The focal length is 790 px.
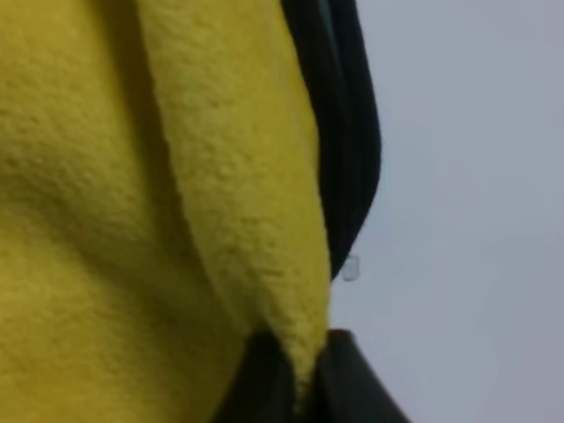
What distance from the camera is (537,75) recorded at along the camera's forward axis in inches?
8.16

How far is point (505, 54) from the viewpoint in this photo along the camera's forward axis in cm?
20.2

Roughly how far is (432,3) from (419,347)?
0.273 feet

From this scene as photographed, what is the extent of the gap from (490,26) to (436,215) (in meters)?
0.05

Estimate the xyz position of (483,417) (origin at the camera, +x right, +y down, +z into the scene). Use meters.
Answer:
(0.051, 0.052, 0.202)

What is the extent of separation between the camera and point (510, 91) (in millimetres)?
203

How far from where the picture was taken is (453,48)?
19.4cm

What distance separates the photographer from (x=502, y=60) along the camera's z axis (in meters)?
0.20

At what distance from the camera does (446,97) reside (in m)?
0.19

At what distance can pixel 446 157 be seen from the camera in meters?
0.19

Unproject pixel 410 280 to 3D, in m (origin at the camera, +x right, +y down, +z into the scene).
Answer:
(0.031, 0.016, 0.190)

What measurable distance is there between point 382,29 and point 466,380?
0.09 m

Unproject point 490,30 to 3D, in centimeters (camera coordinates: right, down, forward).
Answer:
(5.3, -4.6, 19.9)

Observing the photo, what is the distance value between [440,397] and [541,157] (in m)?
0.07

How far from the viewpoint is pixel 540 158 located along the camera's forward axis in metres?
0.21

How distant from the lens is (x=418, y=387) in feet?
0.63
